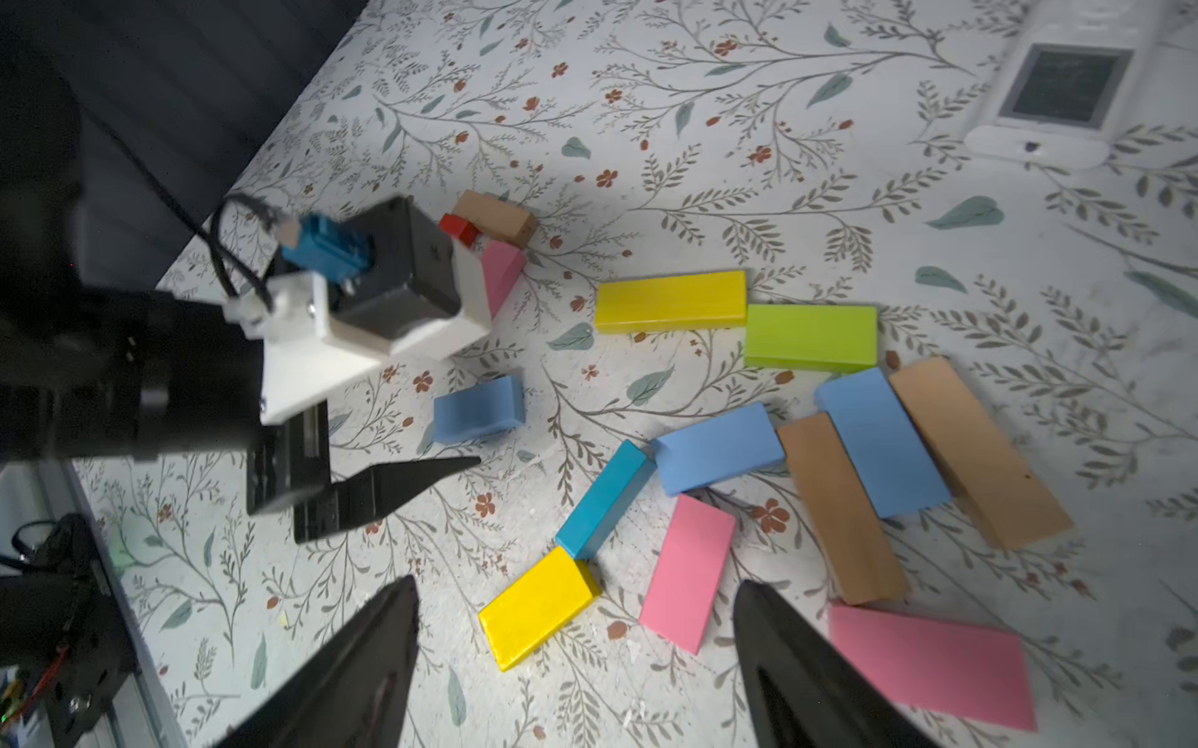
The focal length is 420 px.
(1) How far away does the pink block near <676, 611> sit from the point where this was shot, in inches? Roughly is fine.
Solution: About 8in from the camera.
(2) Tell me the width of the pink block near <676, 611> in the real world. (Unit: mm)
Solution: It's about 29mm across.
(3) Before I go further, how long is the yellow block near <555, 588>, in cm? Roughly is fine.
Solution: 6cm, roughly.
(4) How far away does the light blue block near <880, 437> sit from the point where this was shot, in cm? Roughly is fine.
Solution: I'd say 19cm.
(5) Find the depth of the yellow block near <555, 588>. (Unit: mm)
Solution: It's roughly 217mm from the lens.
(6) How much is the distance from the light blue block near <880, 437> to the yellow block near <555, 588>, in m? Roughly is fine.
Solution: Straight line: 0.17m.
